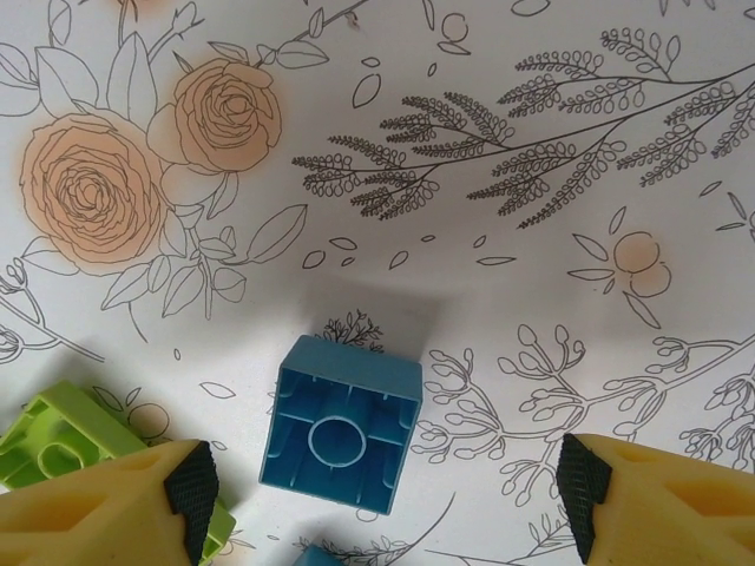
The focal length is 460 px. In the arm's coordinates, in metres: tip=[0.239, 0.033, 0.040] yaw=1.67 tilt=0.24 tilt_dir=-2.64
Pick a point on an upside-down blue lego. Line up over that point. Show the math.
Upside-down blue lego: pixel (342, 425)
Where the gripper would land: (391, 422)
Error right in the image ≈ -0.012 m
Error up in the image ≈ -0.003 m
Image right, in the arm's axes = (cos(yaw), sin(yaw)) = (cos(1.67), sin(1.67)) = (-0.099, 0.995)
Image up, in the arm's axes = (-sin(yaw), cos(yaw)) = (-0.995, -0.099)
Move = error right * image right + error up * image up = -0.012 * (-0.099, 0.995) + (-0.003) * (-0.995, -0.099) = (0.004, -0.012) m
Goal = tip + move = (0.239, 0.033) + (0.004, -0.012) = (0.243, 0.021) m
Distance to move = sqrt(0.004^2 + (-0.012)^2) = 0.013 m
Lined up already (within 0.02 m)? 0.013 < 0.02, so yes
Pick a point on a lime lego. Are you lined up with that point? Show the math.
Lime lego: pixel (60, 436)
Where the gripper would land: (391, 422)
Error right in the image ≈ -0.092 m
Error up in the image ≈ -0.012 m
Image right, in the arm's axes = (cos(yaw), sin(yaw)) = (cos(1.67), sin(1.67)) = (-0.099, 0.995)
Image up, in the arm's axes = (-sin(yaw), cos(yaw)) = (-0.995, -0.099)
Move = error right * image right + error up * image up = -0.092 * (-0.099, 0.995) + (-0.012) * (-0.995, -0.099) = (0.021, -0.090) m
Goal = tip + move = (0.239, 0.033) + (0.021, -0.090) = (0.260, -0.057) m
Distance to move = sqrt(0.021^2 + (-0.090)^2) = 0.092 m
Lined up (within 0.02 m)? 0.092 >= 0.02, so no
